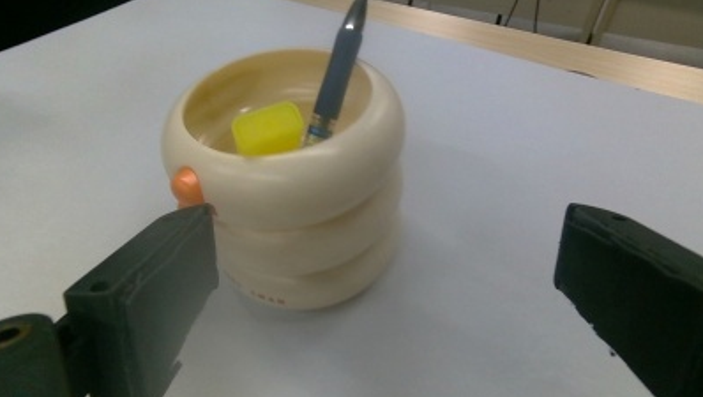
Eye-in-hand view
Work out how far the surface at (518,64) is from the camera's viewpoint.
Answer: 0.343 meters
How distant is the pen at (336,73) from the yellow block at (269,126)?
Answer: 0.049 meters
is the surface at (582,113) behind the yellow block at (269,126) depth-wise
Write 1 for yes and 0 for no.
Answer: 1
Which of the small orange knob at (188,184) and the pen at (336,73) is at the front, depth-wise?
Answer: the small orange knob
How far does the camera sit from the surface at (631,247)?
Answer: 0.072 meters
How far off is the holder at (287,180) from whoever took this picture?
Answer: 0.131 meters
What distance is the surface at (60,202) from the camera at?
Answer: 0.261 meters
